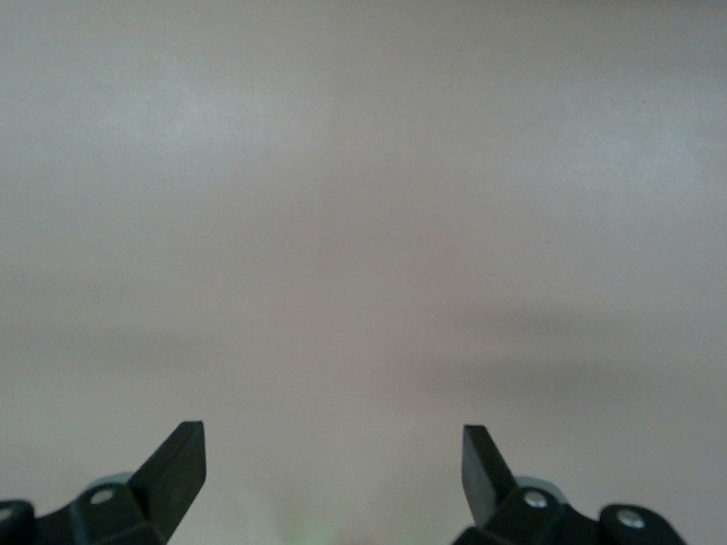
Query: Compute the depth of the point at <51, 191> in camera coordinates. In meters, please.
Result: It's 0.558 m away.
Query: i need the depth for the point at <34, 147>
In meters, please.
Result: That's 0.548 m.
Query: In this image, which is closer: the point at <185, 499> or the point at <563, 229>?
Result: The closer one is the point at <185, 499>.
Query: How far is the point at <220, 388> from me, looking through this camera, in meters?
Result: Looks like 0.599 m.
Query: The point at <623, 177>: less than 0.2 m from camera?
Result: No.
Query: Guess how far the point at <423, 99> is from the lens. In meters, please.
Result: That's 0.528 m.
